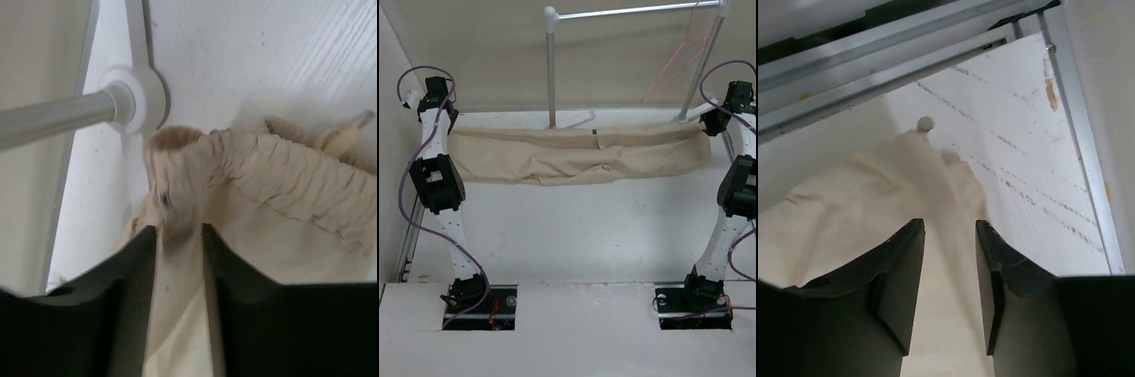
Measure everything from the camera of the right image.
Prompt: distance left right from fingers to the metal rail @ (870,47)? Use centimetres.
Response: left 6.8 cm

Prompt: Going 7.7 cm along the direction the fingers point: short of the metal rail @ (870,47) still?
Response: yes

